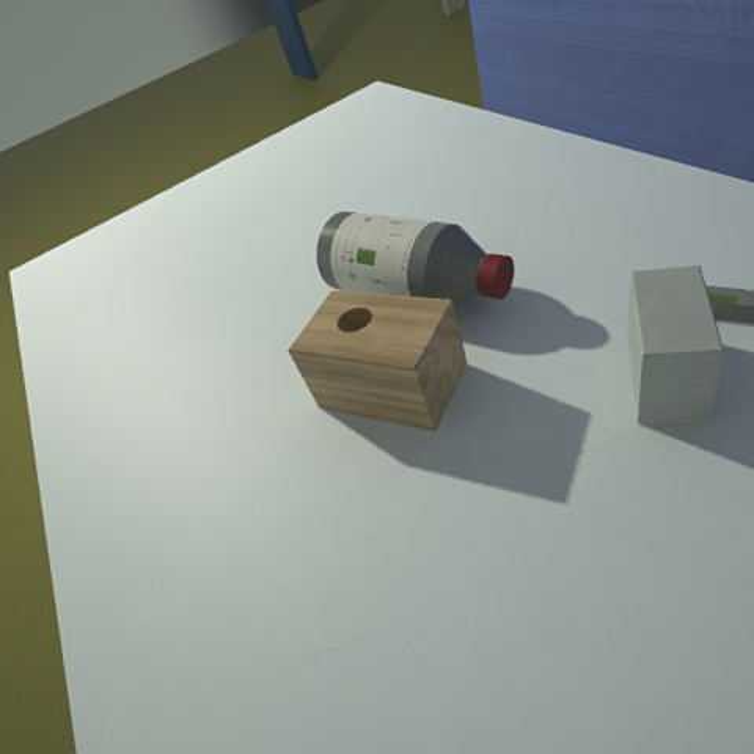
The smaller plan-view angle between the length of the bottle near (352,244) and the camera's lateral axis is 35 deg.
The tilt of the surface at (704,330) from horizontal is 0 deg.
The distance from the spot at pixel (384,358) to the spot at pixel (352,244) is 13.2 cm.
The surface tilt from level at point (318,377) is 90 deg.
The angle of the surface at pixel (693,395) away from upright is 0 deg.
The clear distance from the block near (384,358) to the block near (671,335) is 10.1 cm.
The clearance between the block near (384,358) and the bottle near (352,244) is 2.9 cm.
